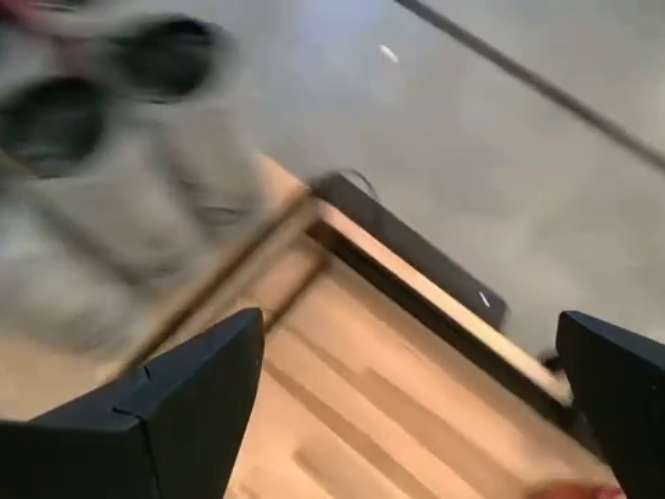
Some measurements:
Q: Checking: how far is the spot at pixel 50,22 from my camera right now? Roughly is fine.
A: 0.23 m.
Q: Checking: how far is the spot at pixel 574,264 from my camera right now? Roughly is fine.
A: 1.41 m.
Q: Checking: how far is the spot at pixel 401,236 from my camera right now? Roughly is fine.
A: 0.87 m.
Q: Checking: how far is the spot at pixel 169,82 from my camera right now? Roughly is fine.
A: 0.22 m.
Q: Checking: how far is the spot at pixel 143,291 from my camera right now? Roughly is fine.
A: 0.32 m.
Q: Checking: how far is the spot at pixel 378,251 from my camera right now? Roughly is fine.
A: 0.49 m.
